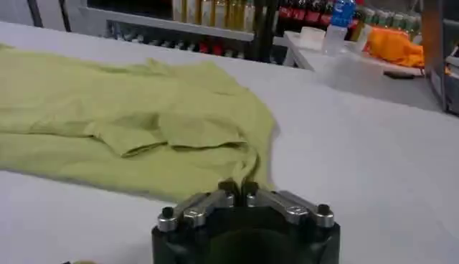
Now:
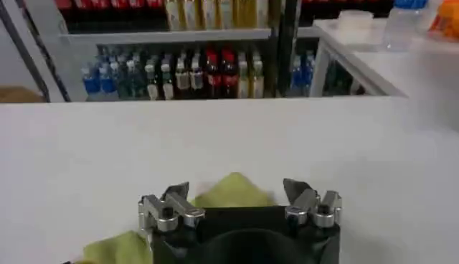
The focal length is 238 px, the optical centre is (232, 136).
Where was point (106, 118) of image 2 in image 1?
[122, 48]
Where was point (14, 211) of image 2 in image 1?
[71, 69]
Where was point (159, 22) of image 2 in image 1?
[165, 12]
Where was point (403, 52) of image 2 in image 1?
[334, 57]
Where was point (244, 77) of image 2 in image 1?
hidden
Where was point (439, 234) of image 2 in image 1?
[285, 108]
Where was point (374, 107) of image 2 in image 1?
[291, 72]
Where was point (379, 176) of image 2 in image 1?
[271, 91]
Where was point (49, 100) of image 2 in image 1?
hidden
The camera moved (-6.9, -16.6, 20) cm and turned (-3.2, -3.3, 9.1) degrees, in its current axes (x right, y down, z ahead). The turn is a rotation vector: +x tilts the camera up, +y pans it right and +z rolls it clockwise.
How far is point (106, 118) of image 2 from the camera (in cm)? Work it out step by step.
Match in image 1: (122, 48)
Lens distortion: small
Corrected for the turn = (122, 48) rotated by (3.2, 3.3, -9.1) degrees = (123, 53)
Parallax in y = 53 - 118 = -65 px
Pixels from centre = 53 - 136 = -83 px
Depth = (focal length · move down - pixels from centre · move ahead) / parallax = (238 · (-16.6) - (-83) · 20) / (-65) = (-3950.8 - (-1660)) / (-65) = -2290.8 / (-65) = 35.2 cm
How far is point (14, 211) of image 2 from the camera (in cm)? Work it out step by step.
Match in image 1: (71, 69)
Lens distortion: small
Corrected for the turn = (71, 69) rotated by (3.2, 3.3, -9.1) degrees = (79, 82)
Parallax in y = 82 - 211 = -129 px
Pixels from centre = 82 - 136 = -54 px
Depth = (focal length · move down - pixels from centre · move ahead) / parallax = (238 · (-16.6) - (-54) · 20) / (-129) = (-3950.8 - (-1080)) / (-129) = -2870.8 / (-129) = 22.3 cm
